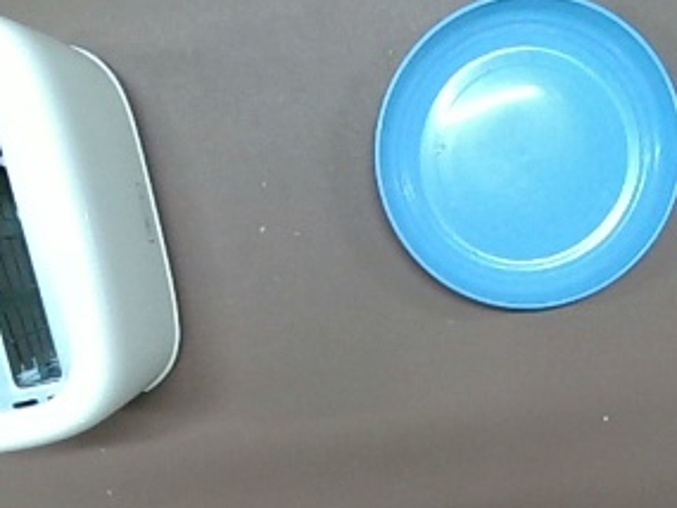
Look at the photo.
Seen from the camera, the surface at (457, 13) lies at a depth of 0.59 m.
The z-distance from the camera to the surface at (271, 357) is 0.63 m.
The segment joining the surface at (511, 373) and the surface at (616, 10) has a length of 0.25 m.
